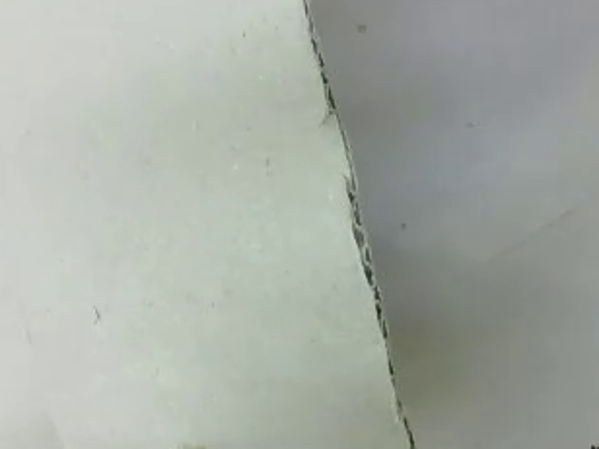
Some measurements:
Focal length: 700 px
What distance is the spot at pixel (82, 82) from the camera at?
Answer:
14.7 cm.
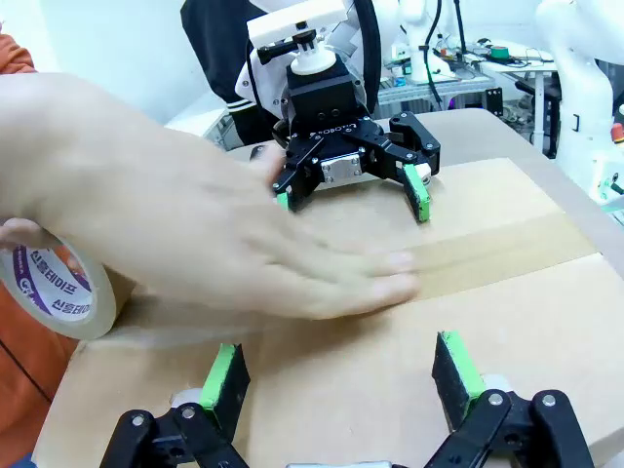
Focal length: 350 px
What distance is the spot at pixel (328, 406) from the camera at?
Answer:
13.5 cm.
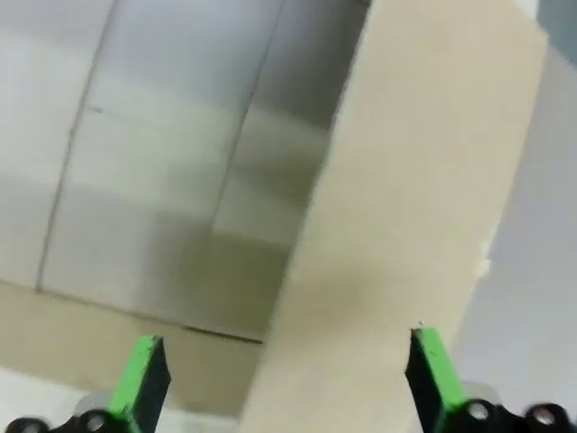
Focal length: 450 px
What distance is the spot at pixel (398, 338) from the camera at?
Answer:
20.3 cm.
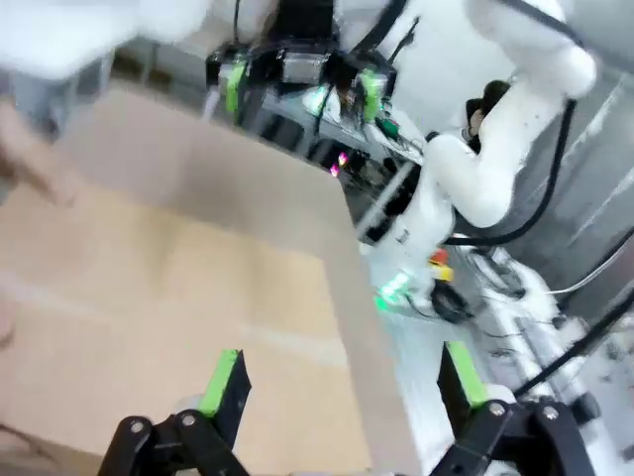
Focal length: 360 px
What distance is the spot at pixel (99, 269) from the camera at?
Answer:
25.6 cm.
